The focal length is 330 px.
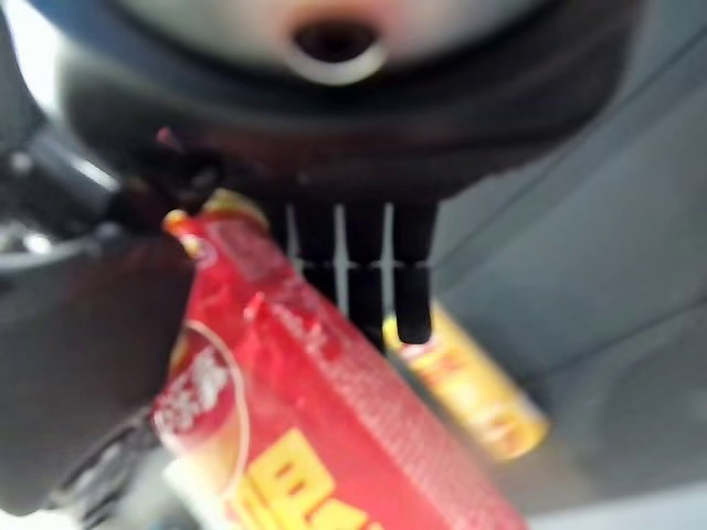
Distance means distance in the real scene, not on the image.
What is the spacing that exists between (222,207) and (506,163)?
0.066 metres

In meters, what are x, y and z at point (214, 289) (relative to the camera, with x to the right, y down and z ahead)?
(-0.031, 0.003, 0.075)

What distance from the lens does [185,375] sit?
7.7 centimetres

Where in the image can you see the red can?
(298, 431)

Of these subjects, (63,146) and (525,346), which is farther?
(525,346)

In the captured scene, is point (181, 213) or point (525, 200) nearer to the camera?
point (181, 213)

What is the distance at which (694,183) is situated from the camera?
0.286 m

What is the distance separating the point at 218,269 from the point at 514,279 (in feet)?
1.310

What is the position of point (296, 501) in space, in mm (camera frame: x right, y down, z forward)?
(-12, 49, 72)

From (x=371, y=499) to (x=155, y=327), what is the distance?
0.056m

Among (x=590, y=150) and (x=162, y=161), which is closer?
(x=162, y=161)

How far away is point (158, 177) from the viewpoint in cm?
6.0

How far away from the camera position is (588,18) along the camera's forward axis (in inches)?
1.69

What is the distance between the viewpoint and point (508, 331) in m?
0.429

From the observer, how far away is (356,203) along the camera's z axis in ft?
0.295

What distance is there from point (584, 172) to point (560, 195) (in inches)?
1.14

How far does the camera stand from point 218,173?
2.54 inches

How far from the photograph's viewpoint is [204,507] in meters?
0.080
